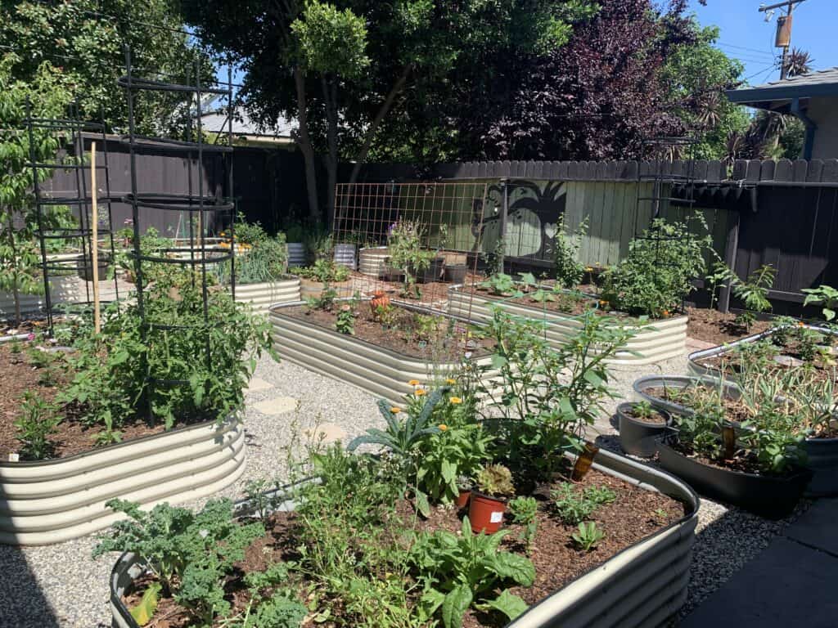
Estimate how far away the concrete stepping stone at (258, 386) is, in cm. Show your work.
Edges: (247, 387), (273, 386)
Physical span ≈ 24.1 cm
Apparent span = √((273 − 247)² + (387 − 386)²) = 26 px
Focal length ≈ 640 px
Depth = focal length × physical span / apparent span = 640 × 24.1 / 26 = 593.2 cm
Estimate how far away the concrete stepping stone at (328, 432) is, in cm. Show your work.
Edges: (305, 431), (346, 434)
Physical span ≈ 31.5 cm
Apparent span = √((346 − 305)² + (434 − 431)²) = 41 px
Depth = focal length × physical span / apparent span = 640 × 31.5 / 41 = 491.7 cm
